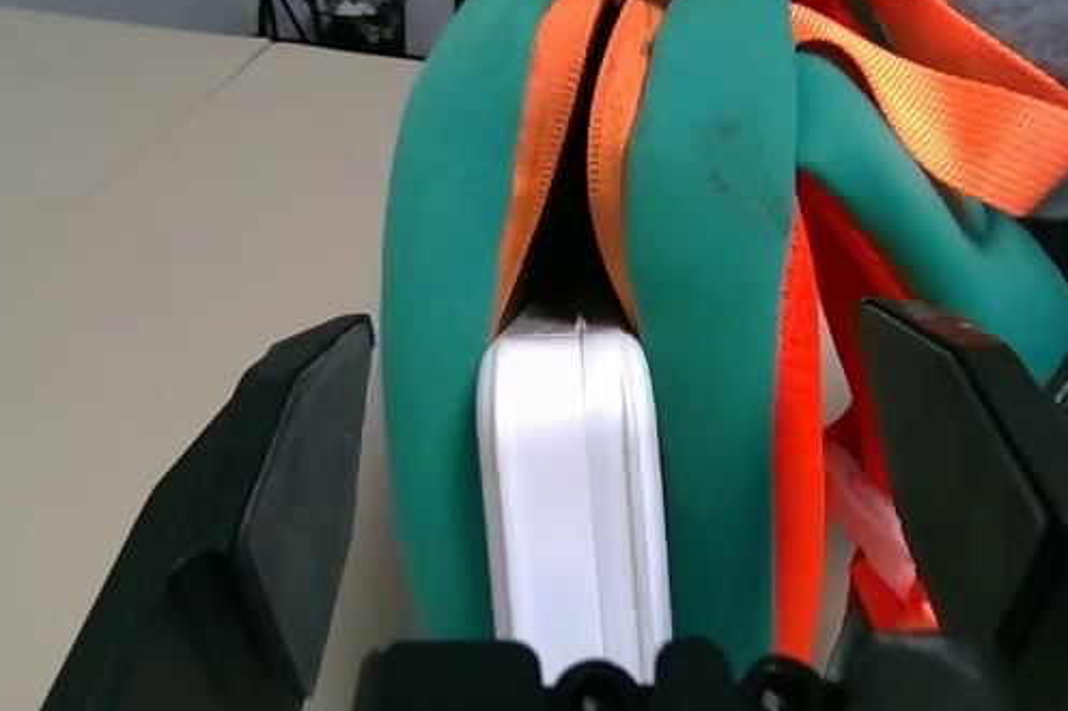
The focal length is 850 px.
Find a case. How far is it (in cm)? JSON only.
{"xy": [573, 494], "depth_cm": 13.8}
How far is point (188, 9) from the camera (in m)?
2.383
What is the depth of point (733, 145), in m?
0.138
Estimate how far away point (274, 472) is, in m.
0.087
